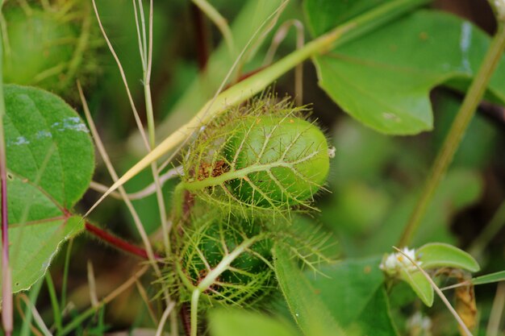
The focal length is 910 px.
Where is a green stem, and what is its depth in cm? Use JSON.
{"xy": [54, 302], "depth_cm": 20.5}
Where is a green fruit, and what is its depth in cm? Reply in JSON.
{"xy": [277, 159], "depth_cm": 17.9}
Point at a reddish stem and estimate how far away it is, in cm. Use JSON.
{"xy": [118, 242], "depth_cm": 20.9}
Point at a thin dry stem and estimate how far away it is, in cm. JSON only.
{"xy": [121, 188], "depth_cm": 21.0}
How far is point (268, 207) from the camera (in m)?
0.18
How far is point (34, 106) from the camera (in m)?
0.20
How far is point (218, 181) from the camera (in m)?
0.18
